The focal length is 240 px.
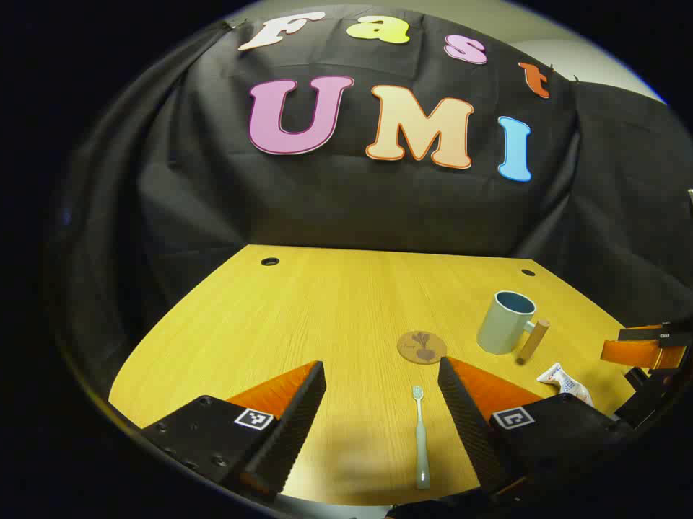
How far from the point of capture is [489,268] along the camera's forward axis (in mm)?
600

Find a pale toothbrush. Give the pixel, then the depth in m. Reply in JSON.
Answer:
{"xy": [420, 436], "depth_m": 0.164}

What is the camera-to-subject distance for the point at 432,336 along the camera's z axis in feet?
1.078

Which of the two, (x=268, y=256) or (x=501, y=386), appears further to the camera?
(x=268, y=256)

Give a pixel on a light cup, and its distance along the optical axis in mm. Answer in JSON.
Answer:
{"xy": [506, 321], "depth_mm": 256}

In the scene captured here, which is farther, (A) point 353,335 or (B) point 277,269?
(B) point 277,269

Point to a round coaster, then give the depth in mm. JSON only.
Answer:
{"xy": [422, 347], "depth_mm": 308}

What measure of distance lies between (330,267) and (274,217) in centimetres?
27.7

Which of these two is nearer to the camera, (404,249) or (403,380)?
(403,380)

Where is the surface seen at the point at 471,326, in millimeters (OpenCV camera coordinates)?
(216, 135, 349)

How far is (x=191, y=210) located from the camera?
0.627 m

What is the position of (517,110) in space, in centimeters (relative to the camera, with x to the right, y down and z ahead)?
(57.7, -63.5, 48.8)

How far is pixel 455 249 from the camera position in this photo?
750 mm

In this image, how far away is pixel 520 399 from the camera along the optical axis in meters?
0.064

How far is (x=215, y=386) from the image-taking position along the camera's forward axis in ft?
0.734

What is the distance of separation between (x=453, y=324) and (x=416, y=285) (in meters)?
0.161

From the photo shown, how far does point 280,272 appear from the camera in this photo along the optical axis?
555 mm

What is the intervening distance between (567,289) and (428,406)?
1.999 ft

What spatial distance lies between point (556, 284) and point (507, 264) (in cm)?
19.2

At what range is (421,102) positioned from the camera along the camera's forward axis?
0.527 metres
